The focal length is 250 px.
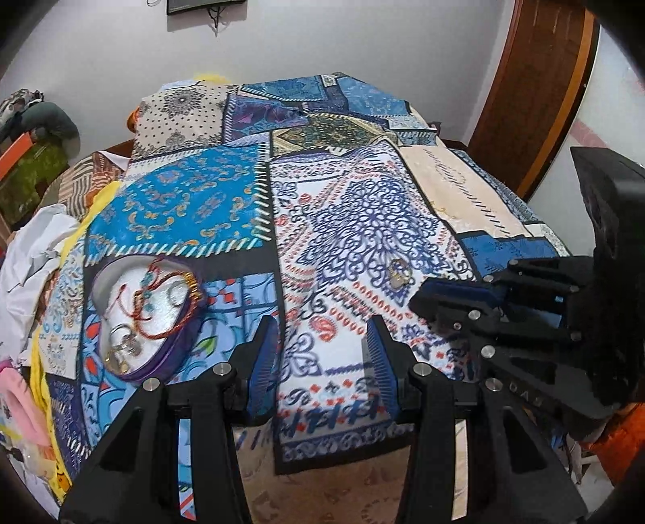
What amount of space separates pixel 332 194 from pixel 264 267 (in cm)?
10.4

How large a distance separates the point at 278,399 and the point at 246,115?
0.590 meters

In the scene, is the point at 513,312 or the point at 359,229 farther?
the point at 359,229

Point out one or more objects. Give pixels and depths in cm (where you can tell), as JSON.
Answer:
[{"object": "wooden door", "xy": [536, 81]}, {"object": "purple heart-shaped tin", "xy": [161, 362], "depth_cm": 12.5}]

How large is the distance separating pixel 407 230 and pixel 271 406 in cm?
16.0

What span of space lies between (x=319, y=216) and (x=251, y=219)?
66mm

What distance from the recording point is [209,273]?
198mm

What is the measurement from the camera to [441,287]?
5.76 inches

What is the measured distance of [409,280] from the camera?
164 millimetres

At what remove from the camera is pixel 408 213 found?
205 mm

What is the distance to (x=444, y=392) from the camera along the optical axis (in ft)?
0.210

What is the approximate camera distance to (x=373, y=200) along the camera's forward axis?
20.9 centimetres

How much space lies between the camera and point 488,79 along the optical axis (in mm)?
1267

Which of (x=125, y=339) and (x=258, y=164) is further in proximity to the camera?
(x=258, y=164)

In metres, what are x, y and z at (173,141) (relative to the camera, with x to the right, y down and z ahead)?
(-0.312, -0.247, 0.405)

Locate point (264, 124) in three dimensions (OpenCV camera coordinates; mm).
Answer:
(-144, -328, 524)

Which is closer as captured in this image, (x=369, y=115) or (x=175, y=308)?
(x=175, y=308)

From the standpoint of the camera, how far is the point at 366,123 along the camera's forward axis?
0.462 m
